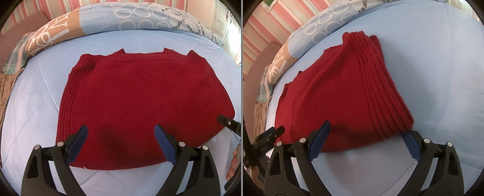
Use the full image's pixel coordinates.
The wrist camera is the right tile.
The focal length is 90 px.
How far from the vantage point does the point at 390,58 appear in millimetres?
157

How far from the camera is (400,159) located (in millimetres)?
88

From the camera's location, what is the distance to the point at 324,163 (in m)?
0.12

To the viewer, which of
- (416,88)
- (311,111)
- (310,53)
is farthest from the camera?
(310,53)

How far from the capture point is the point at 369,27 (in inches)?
9.67

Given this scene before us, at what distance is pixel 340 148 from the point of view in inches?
4.71

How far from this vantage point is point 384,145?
0.342 feet

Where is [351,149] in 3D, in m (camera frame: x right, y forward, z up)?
(-0.017, 0.118, -0.076)

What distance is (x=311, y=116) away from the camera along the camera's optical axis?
0.14 m

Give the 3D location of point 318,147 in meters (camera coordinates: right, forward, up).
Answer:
(-0.046, 0.077, -0.052)

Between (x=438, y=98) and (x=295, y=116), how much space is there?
9.93 inches

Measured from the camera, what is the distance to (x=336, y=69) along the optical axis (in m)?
0.15

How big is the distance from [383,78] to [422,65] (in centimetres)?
7.8

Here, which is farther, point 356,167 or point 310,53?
point 310,53

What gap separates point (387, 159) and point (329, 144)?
3.40 inches

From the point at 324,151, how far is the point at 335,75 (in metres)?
0.13

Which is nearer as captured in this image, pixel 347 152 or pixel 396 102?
pixel 396 102

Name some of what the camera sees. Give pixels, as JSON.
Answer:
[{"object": "pink striped wall", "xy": [265, 22]}]
